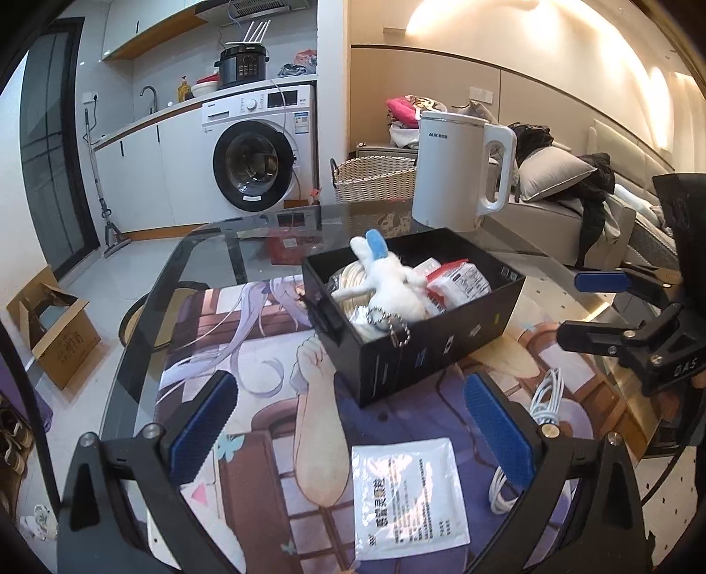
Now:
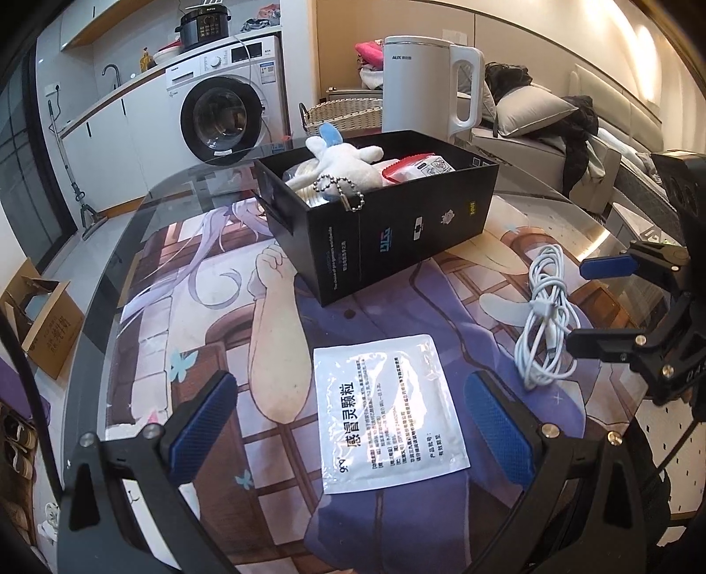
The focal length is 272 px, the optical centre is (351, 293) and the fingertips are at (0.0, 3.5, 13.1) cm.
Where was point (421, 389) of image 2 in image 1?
[438, 485]
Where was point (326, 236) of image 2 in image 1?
[373, 362]
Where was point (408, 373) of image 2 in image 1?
[429, 472]
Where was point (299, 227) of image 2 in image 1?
[346, 342]
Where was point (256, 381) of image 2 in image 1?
[300, 470]
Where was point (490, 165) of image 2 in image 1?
[518, 280]
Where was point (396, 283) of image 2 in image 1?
[424, 389]
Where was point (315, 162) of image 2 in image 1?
[358, 267]
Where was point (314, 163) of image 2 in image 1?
[357, 267]
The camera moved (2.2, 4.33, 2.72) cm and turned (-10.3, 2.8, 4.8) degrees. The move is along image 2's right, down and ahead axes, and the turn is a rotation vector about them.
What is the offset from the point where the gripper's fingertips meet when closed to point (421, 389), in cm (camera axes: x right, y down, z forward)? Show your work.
Match in image 1: (438, 485)
Lens distortion: too large to triangulate
Estimated depth ≈ 13.6 cm
Right of the camera ≈ 3.7 cm
Down from the camera ≈ 5.2 cm
Offset = (right, down, depth) − fingertips = (3.7, 5.2, 13.6) − (0.0, 3.5, 13.1) = (3.7, 1.7, 0.5) cm
Between the fingers? maybe
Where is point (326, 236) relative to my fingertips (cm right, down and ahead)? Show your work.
Match in image 1: (373, 362)
Lens distortion: small
With the camera's turn undone = (373, 362) rotated by (10.3, -2.8, -4.8) degrees = (363, 310)
Shift in y = 310 − 236 = 74 px
Pixels from centre = 310 − 293 = 17 px
Depth = (focal length × move down − pixels from centre × move ahead) ÷ shift = (272 × 4.33 − 17 × 2.72) ÷ 74 = (1177.76 − 46.24) ÷ 74 = 1131.52 ÷ 74 = 15.3 cm
Right of the camera = (x − centre x) × depth ÷ focal length = (326 − 351) × 15.3 ÷ 272 = -1.4 cm
Down from the camera = (y − centre y) × depth ÷ focal length = (236 − 293) × 15.3 ÷ 272 = -3.2 cm
Offset = (right, down, depth) − fingertips = (-1.4, -3.2, 15.3) − (0.0, 3.5, 13.1) = (-1.4, -6.7, 2.2) cm
Between the fingers? no
